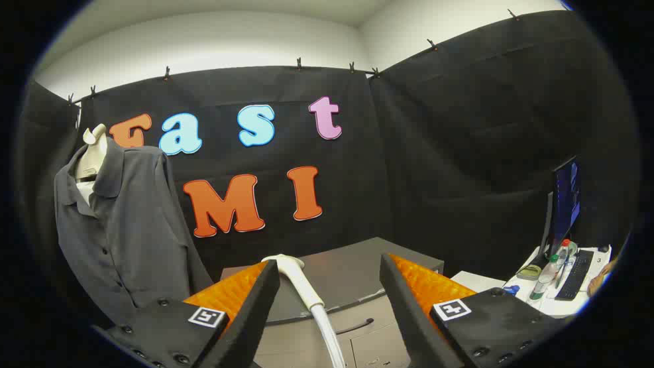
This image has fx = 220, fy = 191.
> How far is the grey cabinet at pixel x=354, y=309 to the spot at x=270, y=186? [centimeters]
84.9 cm
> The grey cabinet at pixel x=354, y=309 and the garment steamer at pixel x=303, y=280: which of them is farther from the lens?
The garment steamer
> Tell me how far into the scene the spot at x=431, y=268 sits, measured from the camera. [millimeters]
415 mm
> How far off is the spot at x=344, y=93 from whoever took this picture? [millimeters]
1328 mm
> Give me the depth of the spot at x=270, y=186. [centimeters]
108.4 cm
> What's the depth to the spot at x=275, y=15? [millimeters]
1357 mm
